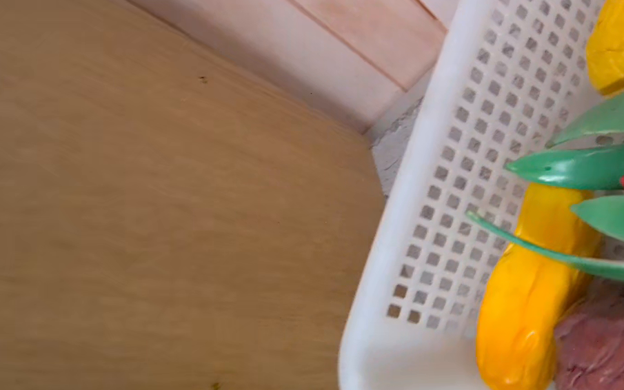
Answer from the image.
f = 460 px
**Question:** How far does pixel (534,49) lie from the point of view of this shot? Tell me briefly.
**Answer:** Around 25.1 centimetres.

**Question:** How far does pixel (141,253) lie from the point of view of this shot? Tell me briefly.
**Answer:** Around 22.5 centimetres.

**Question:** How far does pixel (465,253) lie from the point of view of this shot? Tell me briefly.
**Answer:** Around 25.2 centimetres.

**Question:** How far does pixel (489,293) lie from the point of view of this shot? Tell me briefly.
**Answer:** Around 23.7 centimetres.

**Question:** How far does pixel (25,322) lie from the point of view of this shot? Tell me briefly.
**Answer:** Around 18.2 centimetres.

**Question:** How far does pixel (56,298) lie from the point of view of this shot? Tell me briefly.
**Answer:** Around 19.2 centimetres.

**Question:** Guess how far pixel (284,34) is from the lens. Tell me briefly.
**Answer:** Looks like 39.9 centimetres.

